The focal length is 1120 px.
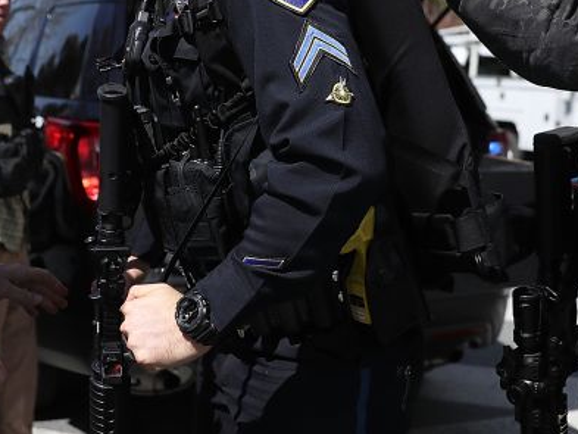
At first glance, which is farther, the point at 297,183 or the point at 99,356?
the point at 99,356

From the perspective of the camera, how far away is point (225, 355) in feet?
7.34

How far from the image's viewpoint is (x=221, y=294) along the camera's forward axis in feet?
6.14

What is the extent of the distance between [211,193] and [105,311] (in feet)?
1.12

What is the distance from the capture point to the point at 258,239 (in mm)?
1829

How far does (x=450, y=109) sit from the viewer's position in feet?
6.76

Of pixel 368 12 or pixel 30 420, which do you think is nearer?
pixel 368 12

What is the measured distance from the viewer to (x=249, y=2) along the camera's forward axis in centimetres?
185

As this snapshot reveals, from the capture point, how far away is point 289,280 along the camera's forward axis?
183 cm

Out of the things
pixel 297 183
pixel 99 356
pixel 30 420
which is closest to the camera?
pixel 297 183

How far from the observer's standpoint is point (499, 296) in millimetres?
4480

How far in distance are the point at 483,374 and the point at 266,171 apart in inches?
172

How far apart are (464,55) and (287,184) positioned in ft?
47.8

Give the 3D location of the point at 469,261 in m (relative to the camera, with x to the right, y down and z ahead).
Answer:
(0.35, 0.08, 2.15)

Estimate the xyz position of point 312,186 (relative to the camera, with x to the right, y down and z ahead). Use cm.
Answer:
(4, -5, 178)

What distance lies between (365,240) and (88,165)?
7.92 ft

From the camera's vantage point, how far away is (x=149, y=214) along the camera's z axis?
2.52 meters

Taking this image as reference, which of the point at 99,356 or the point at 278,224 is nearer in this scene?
the point at 278,224

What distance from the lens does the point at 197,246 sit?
85.4 inches

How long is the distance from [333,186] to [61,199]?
2.62 meters

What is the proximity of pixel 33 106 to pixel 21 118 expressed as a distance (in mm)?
295

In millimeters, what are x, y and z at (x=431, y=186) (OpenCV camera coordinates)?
(261, -57, 2046)

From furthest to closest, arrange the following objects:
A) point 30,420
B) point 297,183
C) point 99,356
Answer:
point 30,420 → point 99,356 → point 297,183
